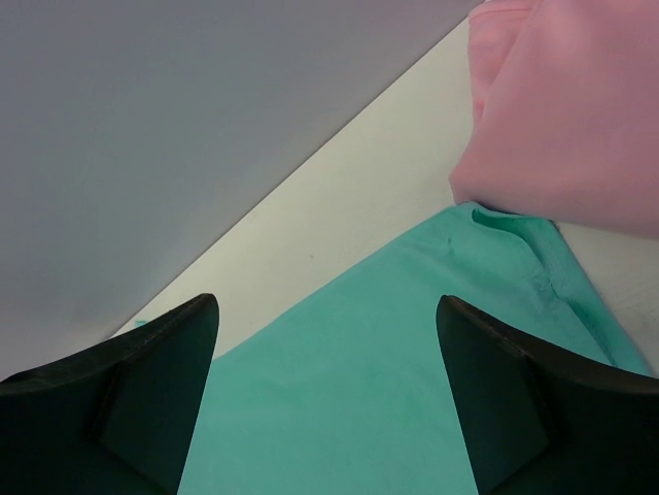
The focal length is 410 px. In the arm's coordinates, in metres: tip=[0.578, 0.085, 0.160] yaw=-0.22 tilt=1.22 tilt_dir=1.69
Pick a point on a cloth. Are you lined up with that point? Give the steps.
Cloth: at (563, 144)
Spot straight below the gripper: (479, 314)
Offset right in the picture: about 0.066 m
Offset up in the picture: about 0.081 m
Picture right, in the arm's axes = (cos(yaw), sin(yaw)) = (cos(-0.22), sin(-0.22)) = (0.976, -0.218)
Picture up, in the arm's axes = (-sin(yaw), cos(yaw)) = (0.218, 0.976)
Move = offset right * picture right + offset up * picture up = 0.066 * (0.976, -0.218) + 0.081 * (0.218, 0.976) = (0.082, 0.065) m
Goal = tip + move = (0.578, 0.085) + (0.082, 0.065) = (0.660, 0.150) m
Length of the move = sqrt(0.082^2 + 0.065^2) = 0.105 m
Lined up (within 0.02 m)? 0.105 >= 0.02, so no
